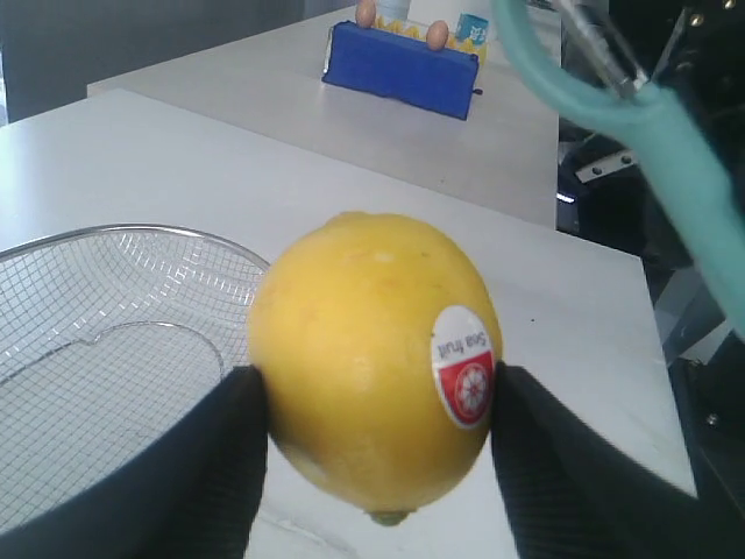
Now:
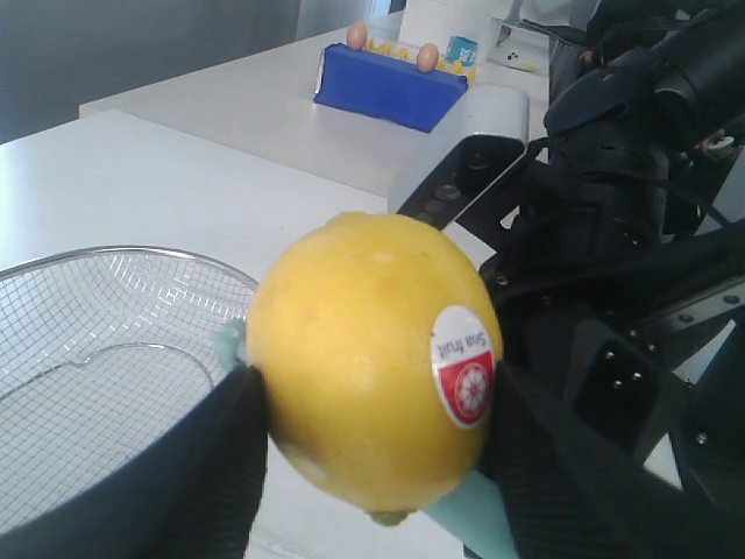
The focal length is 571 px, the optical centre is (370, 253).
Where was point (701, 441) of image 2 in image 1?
[711, 422]
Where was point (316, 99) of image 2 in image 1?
[324, 79]
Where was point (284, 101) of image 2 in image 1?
[292, 81]
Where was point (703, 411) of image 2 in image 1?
[715, 393]
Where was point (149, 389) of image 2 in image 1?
[159, 367]
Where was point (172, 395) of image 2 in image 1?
[182, 373]
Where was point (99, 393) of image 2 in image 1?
[109, 370]
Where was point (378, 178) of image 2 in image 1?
[387, 158]
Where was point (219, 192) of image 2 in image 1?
[227, 172]
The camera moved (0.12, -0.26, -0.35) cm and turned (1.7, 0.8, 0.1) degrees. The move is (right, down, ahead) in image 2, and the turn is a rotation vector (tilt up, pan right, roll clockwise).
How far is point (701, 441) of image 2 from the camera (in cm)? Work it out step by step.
Same point in image 1: (711, 422)
Lens distortion: small
Corrected for the turn = (711, 422) rotated by (-1.7, -0.8, -0.1) degrees = (704, 439)
Parallax in x = 704 − 701 = 3 px, too small to triangulate
Estimated depth ≈ 46.0 cm
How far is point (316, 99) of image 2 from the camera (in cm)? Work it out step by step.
Same point in image 1: (324, 79)
Lens distortion: small
Corrected for the turn = (324, 79) rotated by (-1.7, -0.8, -0.1) degrees = (316, 97)
Parallax in y = 97 − 99 = -2 px, too small to triangulate
Estimated depth ≈ 112.9 cm
